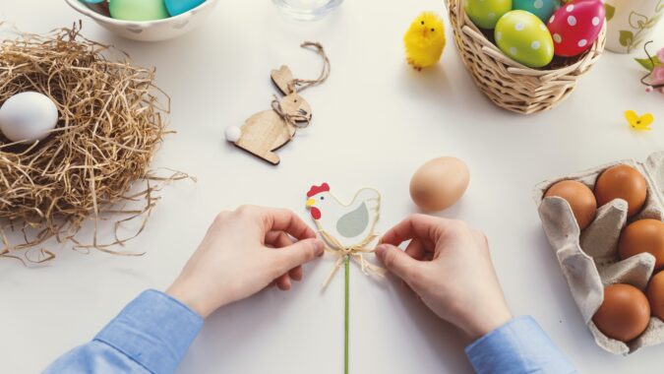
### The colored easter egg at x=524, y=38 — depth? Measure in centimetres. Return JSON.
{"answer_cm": 77.0}

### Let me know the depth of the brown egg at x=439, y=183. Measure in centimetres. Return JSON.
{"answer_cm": 75.9}

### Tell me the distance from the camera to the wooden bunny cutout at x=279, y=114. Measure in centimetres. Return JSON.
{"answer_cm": 82.9}

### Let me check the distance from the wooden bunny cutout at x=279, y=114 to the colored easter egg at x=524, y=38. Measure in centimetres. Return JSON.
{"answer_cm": 23.3}

